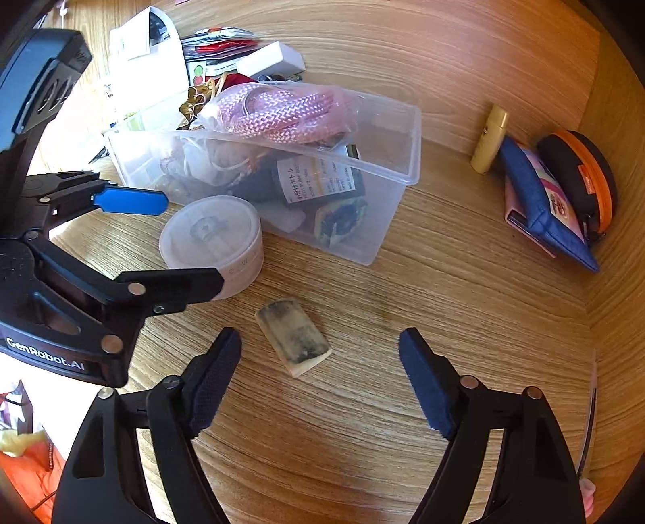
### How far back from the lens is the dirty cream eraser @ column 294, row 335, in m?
0.120

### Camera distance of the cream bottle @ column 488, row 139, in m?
0.233

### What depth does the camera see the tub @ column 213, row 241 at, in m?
0.131

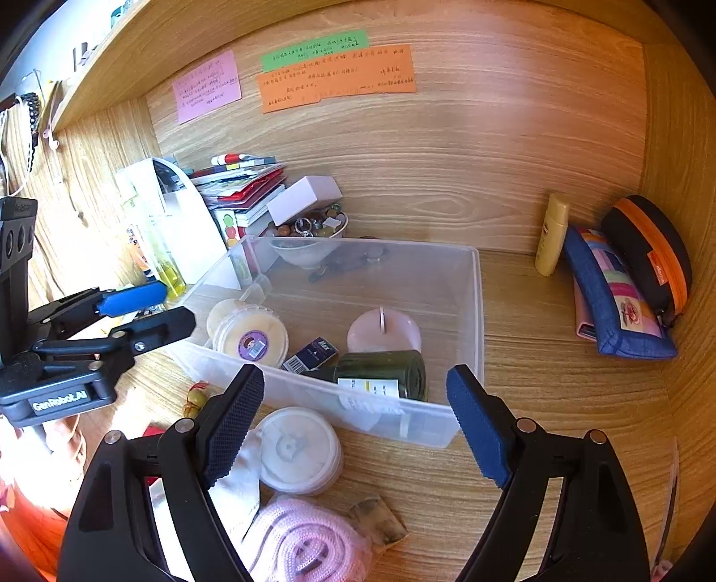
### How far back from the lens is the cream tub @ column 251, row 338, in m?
0.216

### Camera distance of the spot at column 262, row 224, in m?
0.342

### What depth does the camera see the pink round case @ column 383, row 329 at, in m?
0.207

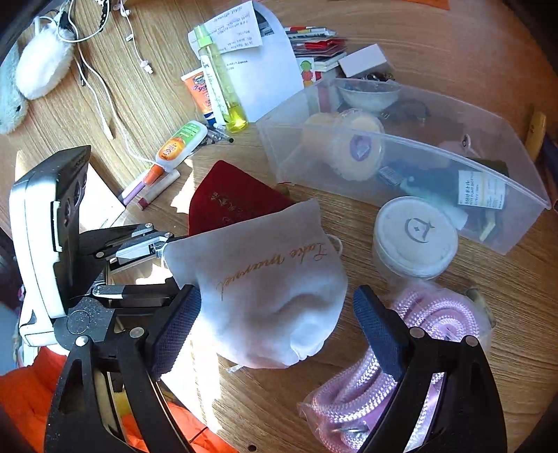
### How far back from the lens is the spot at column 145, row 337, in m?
0.063

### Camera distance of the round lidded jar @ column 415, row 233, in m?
0.123

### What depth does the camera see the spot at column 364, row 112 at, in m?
0.157

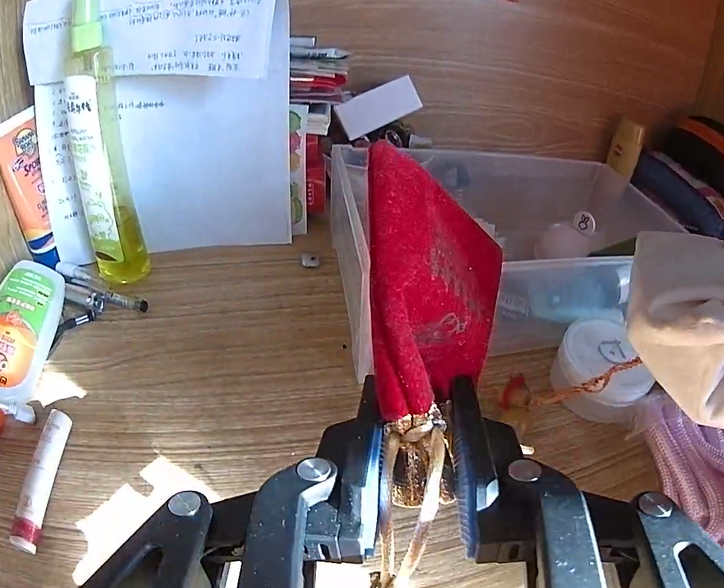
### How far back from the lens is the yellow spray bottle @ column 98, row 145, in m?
0.229

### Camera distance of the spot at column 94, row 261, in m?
0.311

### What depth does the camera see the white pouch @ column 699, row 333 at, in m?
0.107

